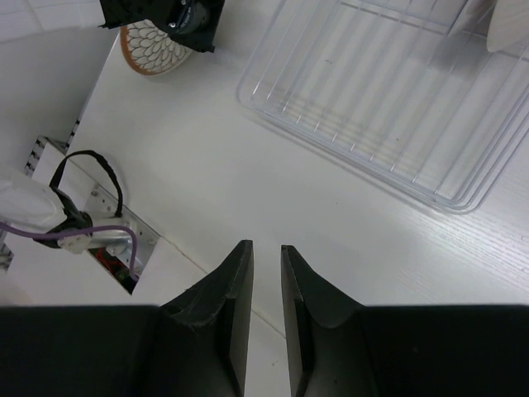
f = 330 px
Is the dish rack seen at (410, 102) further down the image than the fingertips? Nope.
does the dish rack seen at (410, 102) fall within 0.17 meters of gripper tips Nope.
